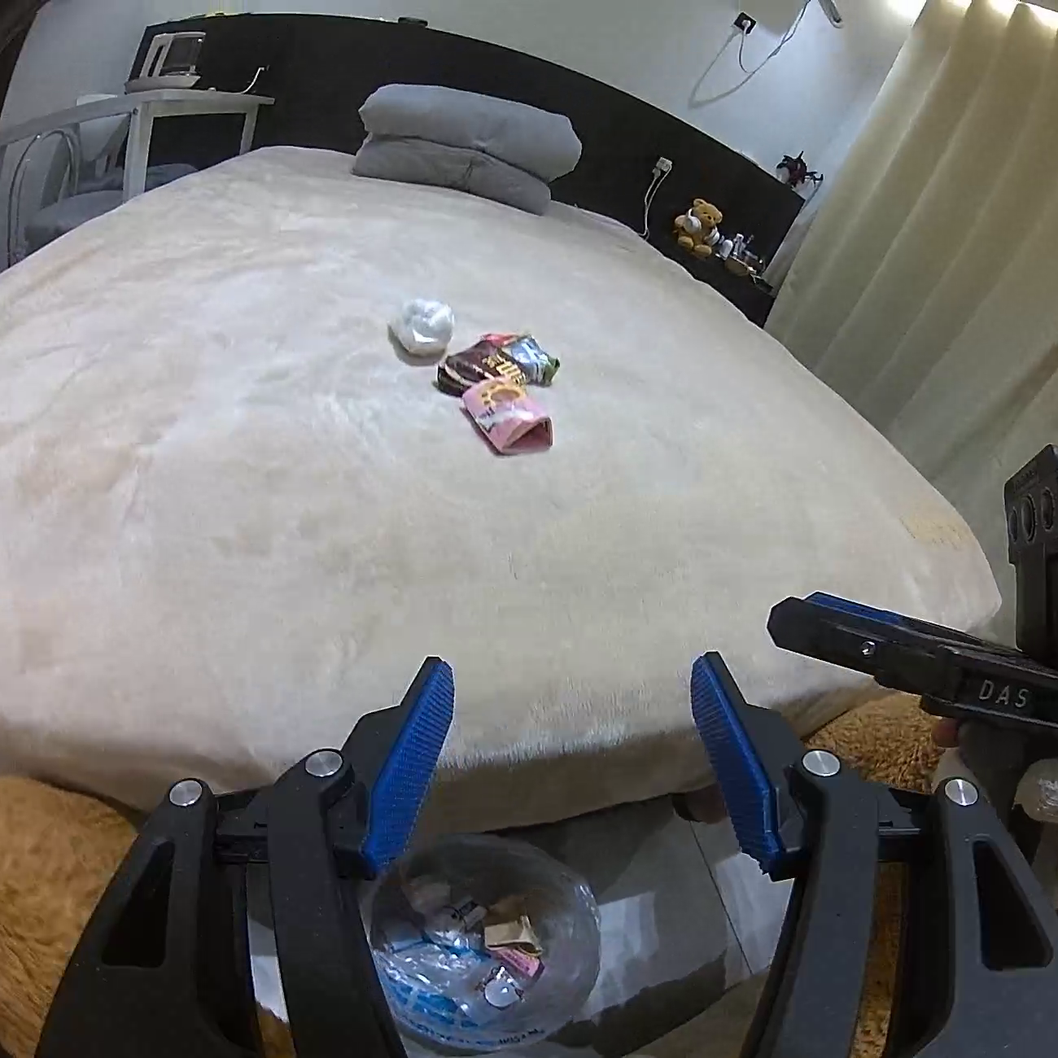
- Is the pink wrapper located at column 512, row 420 small enough across to fit a 2 cm opening?
- no
- Camera distance of the pink wrapper located at column 512, row 420? A rough figure will do.
- 30 cm
